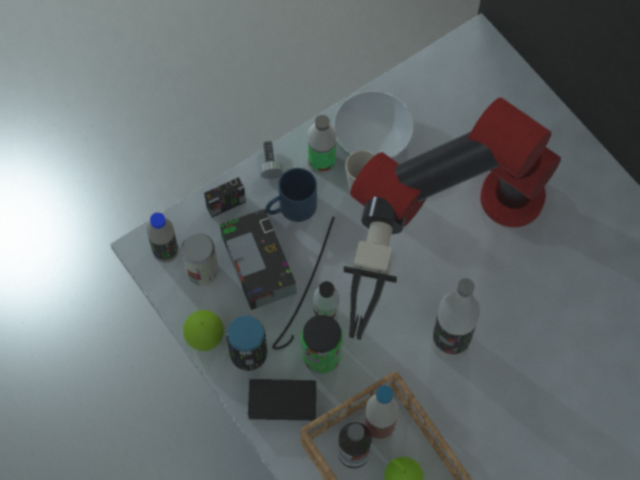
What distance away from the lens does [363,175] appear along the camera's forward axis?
7.733 feet

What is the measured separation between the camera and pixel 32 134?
11.638 ft

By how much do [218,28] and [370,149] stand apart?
1.095m

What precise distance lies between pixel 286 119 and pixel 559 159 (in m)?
1.185

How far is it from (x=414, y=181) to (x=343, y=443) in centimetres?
49.9

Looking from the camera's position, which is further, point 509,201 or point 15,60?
point 15,60

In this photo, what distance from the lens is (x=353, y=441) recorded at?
2365mm

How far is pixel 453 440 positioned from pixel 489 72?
837 millimetres

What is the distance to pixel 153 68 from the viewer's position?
363.6cm

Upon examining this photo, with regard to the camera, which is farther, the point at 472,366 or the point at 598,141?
the point at 598,141

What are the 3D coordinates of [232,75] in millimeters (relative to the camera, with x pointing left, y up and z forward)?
(245, 461, 3627)

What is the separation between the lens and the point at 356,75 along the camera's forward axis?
3.628 m

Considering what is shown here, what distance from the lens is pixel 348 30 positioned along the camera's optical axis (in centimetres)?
369.0

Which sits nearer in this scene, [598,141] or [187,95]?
[598,141]

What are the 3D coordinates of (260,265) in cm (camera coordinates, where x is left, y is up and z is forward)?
(11.9, -5.1, 258.6)

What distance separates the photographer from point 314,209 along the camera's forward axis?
268.2 cm

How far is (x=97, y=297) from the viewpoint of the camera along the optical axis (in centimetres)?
335.0
